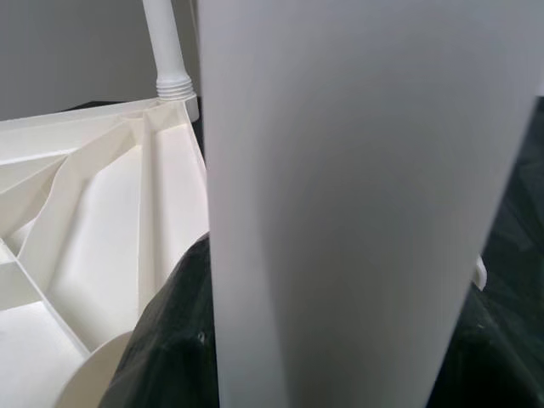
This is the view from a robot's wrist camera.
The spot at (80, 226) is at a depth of 13.5 in.
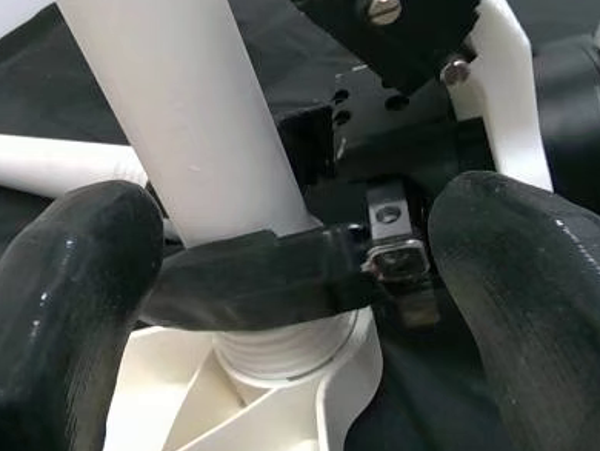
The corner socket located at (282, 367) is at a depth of 7.4 in.
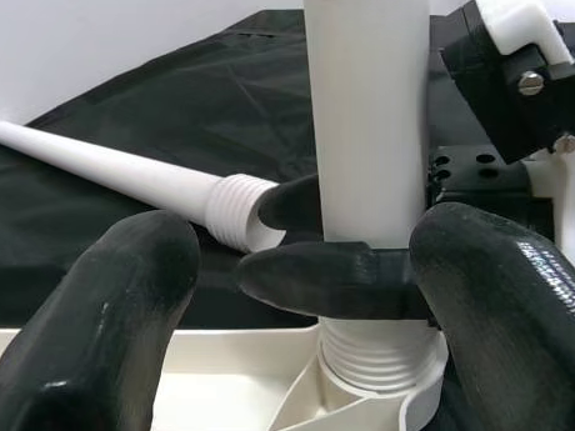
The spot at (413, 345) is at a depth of 7.0 in.
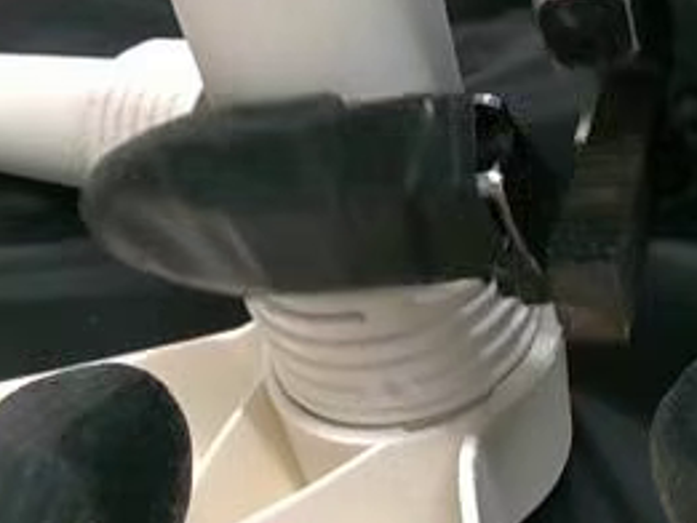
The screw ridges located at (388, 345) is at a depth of 6.0 in.
